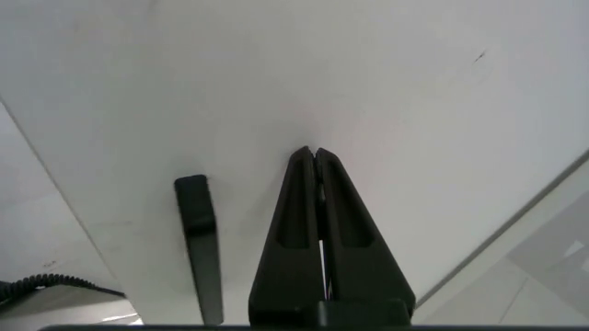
- Find out if the spot at pixel 90,308 is farther than 30 centimeters from the camera
- Yes
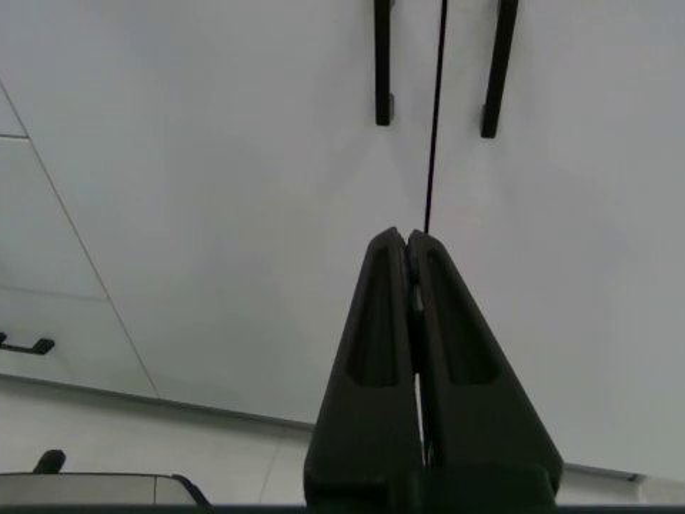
- Find out if the spot at pixel 331,304 is farther than 100 centimeters from the camera
- No
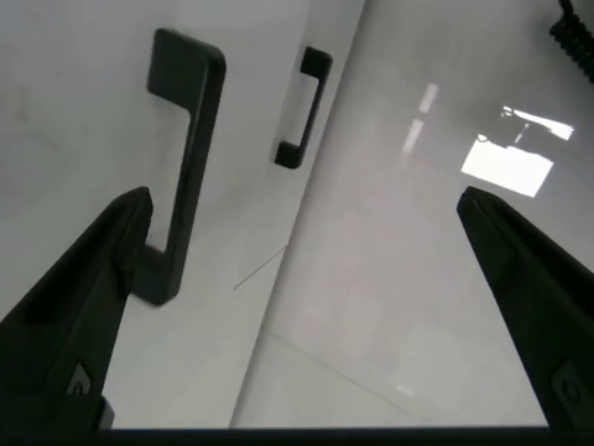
- Find out if the spot at pixel 380,320 is farther than 30 centimeters from the camera
- Yes
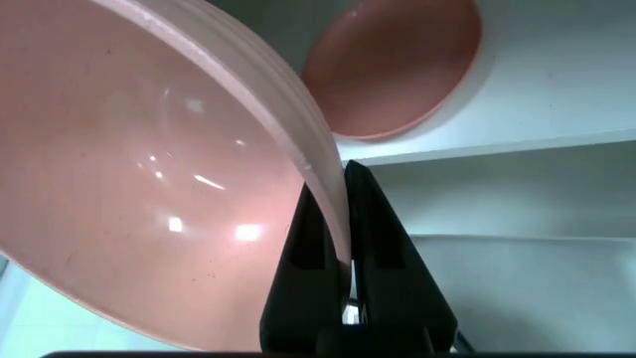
- Find out if the spot at pixel 449,49 is farther than 10 centimeters from the camera
- Yes
